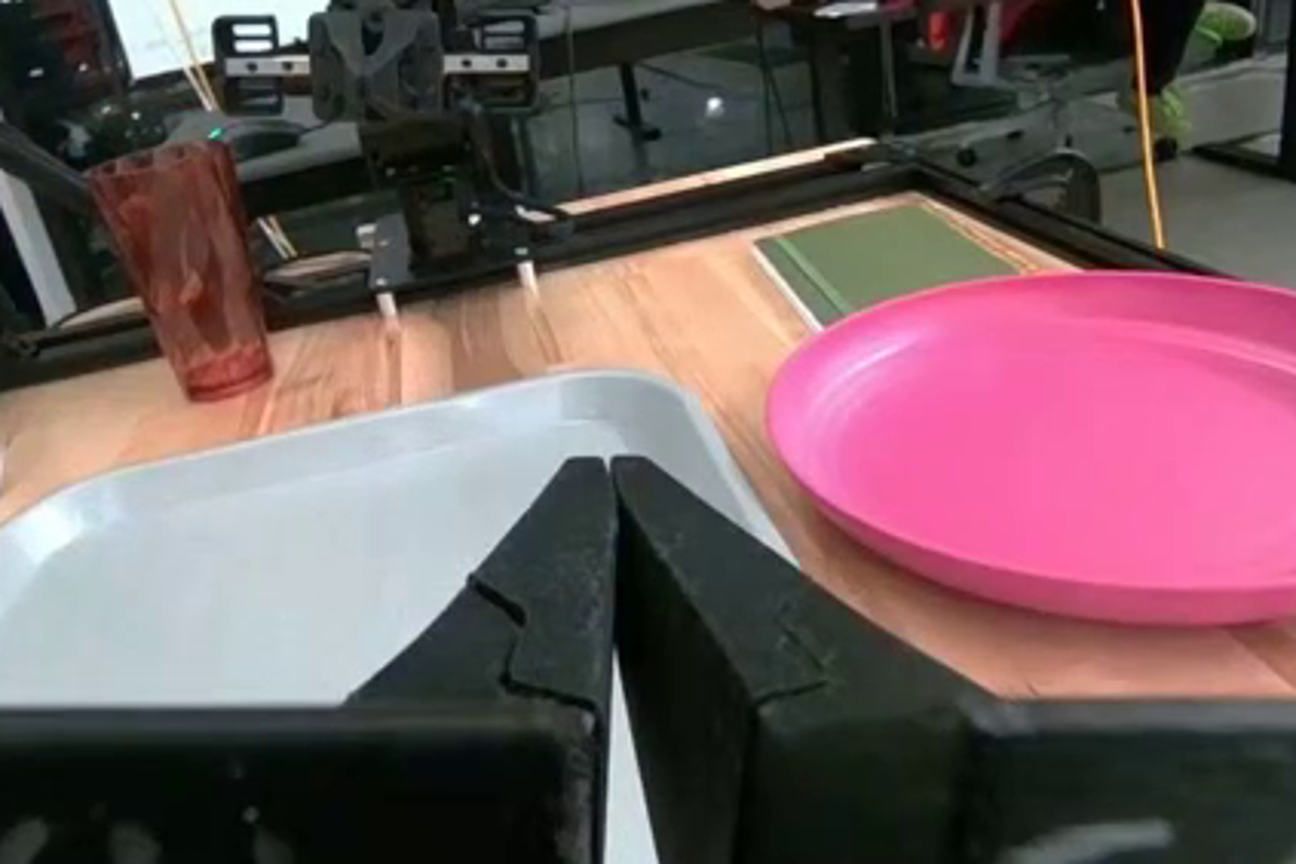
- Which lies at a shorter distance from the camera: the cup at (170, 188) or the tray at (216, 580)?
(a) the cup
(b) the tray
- b
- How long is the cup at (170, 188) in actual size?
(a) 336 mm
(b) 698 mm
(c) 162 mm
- c
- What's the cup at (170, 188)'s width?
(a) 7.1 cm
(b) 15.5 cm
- a
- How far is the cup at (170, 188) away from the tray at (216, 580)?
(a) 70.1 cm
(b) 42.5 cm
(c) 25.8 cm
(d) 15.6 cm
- c
